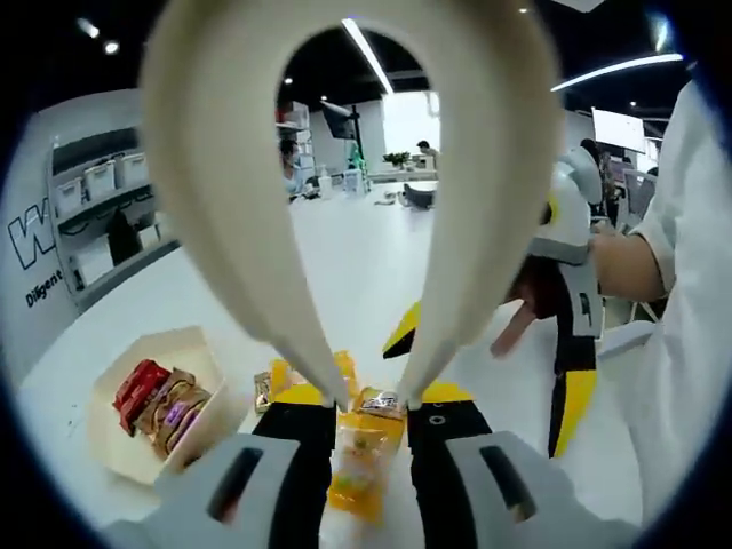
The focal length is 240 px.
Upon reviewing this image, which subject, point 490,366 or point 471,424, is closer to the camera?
point 471,424

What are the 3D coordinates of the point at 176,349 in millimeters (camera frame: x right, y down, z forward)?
(-236, 92, 212)

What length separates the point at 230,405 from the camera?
163 mm

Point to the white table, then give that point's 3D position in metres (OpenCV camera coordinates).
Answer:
(355, 257), at (-0.029, -0.029, 0.435)

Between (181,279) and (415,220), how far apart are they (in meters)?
0.627

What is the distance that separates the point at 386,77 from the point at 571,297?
4.765m

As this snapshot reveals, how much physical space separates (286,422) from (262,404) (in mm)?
119

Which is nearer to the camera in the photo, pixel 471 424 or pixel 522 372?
pixel 471 424

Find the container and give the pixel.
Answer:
(148, 400)

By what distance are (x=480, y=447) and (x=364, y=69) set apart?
4788mm

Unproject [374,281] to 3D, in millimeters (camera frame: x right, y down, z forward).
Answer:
(5, 11, 345)

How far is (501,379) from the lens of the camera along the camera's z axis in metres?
0.166

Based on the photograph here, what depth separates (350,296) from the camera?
314 millimetres

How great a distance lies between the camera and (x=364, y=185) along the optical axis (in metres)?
1.131

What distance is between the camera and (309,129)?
389.0 centimetres

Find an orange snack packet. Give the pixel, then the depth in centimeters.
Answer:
(365, 458), 11.5 centimeters

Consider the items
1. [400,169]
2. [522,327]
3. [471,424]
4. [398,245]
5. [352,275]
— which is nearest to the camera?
[471,424]

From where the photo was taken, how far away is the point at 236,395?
174 mm

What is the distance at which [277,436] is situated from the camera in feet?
0.202

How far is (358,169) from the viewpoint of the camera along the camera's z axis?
3.480 ft
